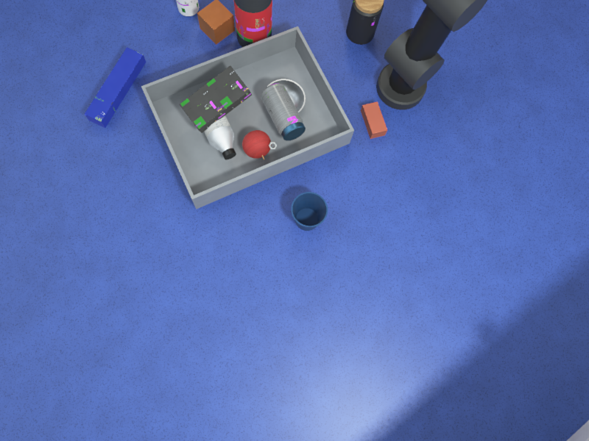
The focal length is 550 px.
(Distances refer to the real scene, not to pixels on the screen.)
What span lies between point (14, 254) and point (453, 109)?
3.573 feet

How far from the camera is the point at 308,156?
128.6 centimetres

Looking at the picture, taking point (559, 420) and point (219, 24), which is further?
point (219, 24)

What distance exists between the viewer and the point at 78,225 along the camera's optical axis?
49.04 inches

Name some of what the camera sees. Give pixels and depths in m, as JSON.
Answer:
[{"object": "box", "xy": [115, 87], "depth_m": 1.301}, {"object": "cube", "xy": [216, 21], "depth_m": 1.332}, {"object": "block", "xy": [373, 120], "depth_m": 1.318}, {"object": "jar", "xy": [283, 112], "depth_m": 1.248}]

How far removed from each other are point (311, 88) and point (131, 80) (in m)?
0.439

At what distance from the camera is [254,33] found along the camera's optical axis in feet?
4.304

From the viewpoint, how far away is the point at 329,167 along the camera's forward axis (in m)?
1.314

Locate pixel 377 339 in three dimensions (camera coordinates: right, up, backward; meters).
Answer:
(0.183, -0.264, -1.212)

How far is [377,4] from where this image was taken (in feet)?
4.186

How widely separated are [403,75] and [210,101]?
0.438m

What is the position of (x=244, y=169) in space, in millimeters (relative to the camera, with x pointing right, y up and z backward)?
(-119, 121, -1298)

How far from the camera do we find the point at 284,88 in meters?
1.279

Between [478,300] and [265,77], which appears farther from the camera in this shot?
[265,77]

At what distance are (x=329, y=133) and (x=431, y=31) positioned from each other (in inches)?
13.22

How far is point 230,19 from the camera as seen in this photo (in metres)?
1.345

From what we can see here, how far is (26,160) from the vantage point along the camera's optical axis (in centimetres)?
128.0

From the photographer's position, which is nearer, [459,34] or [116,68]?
[116,68]
